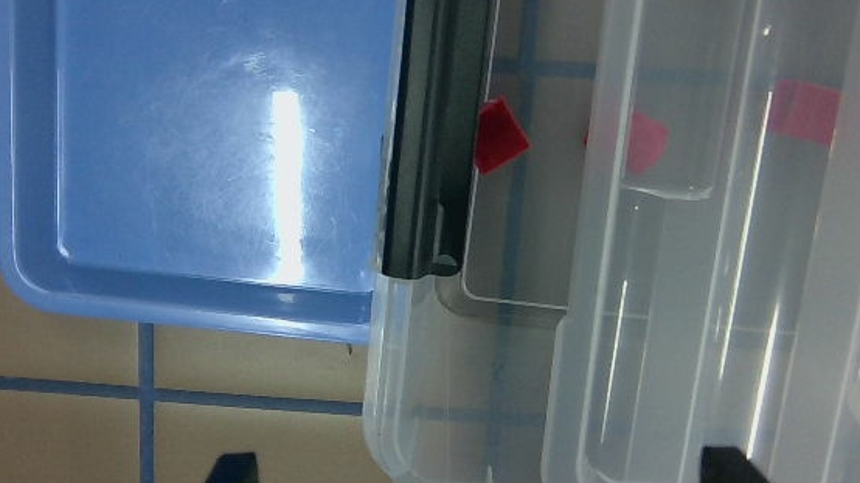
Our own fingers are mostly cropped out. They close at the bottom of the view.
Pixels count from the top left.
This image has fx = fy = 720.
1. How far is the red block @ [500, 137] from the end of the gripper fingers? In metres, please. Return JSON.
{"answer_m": 0.253}
